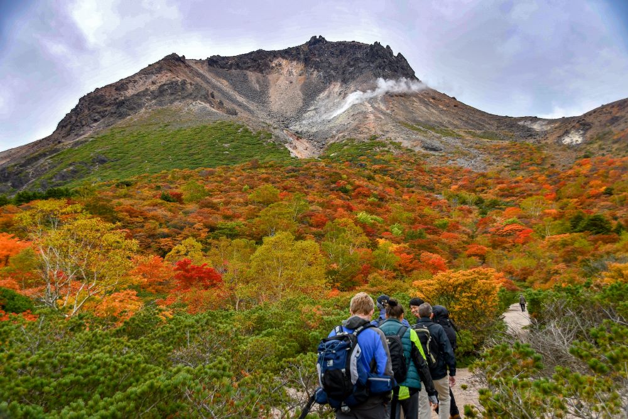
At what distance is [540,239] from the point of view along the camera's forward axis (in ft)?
93.4

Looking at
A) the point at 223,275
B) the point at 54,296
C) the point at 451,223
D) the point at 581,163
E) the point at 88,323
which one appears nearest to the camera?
the point at 88,323

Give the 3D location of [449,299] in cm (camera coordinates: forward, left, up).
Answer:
(1112, -440, -293)

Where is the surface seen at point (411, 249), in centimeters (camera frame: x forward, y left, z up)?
(2603, -740, -300)

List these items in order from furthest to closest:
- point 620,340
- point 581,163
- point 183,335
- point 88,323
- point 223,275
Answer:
point 581,163, point 223,275, point 88,323, point 183,335, point 620,340

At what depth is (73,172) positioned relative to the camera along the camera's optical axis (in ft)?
206

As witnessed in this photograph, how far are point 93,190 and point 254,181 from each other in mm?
16568

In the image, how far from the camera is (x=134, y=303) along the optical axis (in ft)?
39.7

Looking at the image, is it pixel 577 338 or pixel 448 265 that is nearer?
pixel 577 338

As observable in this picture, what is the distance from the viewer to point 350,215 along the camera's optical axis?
31.8m

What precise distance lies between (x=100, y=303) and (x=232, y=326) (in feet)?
26.9

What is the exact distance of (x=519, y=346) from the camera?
4395 millimetres

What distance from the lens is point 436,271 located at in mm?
21562

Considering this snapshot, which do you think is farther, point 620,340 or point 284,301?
point 284,301

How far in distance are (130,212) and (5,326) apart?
2537cm

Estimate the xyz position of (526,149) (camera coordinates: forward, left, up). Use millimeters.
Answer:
(74625, -46185, 13098)

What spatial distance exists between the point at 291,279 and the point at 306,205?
1643 centimetres

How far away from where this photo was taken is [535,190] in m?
46.9

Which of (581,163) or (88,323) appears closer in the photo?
(88,323)

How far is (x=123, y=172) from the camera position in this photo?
57.4 meters

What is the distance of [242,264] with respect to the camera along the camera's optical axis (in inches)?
634

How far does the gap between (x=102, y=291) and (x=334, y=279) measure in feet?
37.8

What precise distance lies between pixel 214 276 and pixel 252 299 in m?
2.83
